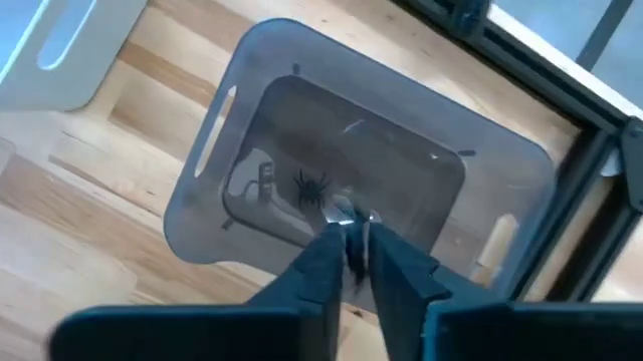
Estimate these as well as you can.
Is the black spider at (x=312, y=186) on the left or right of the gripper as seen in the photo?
left
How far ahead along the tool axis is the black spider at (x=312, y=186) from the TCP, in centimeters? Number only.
14.1
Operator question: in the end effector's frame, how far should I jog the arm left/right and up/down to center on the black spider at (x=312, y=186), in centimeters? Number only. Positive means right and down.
-2.2, 3.7
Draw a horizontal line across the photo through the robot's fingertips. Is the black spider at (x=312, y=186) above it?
yes
